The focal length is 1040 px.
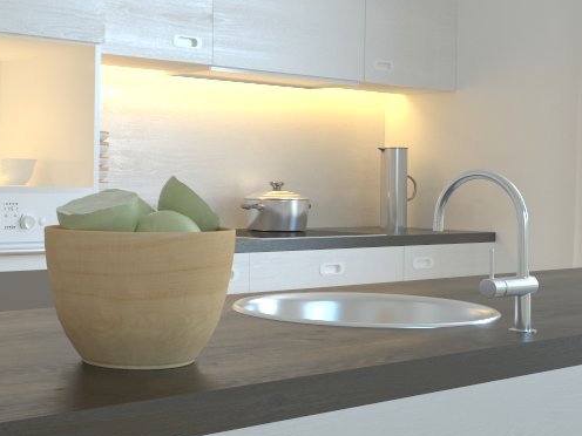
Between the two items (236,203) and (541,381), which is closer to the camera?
(541,381)

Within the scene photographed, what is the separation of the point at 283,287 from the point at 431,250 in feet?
2.68

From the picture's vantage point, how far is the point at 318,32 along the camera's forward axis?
3.96 metres

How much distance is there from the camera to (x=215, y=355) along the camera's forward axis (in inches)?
45.5

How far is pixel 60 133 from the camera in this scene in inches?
124

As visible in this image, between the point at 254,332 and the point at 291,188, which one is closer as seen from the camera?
the point at 254,332

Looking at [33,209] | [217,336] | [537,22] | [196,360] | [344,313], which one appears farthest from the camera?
[537,22]

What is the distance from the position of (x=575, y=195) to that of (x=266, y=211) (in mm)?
1211

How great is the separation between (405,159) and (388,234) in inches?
25.0

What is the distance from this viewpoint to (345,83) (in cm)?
411

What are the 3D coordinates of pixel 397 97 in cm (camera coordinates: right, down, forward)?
(48, -55, 481)

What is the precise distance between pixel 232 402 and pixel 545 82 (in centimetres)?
355

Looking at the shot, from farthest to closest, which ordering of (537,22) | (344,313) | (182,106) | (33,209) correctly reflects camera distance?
(537,22)
(182,106)
(33,209)
(344,313)

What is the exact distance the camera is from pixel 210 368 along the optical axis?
1.08 meters

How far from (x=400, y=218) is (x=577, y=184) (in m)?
0.77

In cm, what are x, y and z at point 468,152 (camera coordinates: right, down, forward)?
(75, -28, 455)

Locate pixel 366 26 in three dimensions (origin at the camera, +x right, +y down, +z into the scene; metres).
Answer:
(0.30, -0.76, 4.16)

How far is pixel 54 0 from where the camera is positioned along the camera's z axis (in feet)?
9.47

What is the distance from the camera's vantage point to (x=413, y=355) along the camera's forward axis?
3.94 feet

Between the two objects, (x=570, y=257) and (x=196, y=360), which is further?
(x=570, y=257)

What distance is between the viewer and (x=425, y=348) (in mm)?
1254

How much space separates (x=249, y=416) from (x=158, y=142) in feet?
9.82

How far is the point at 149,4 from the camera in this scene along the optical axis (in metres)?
3.38
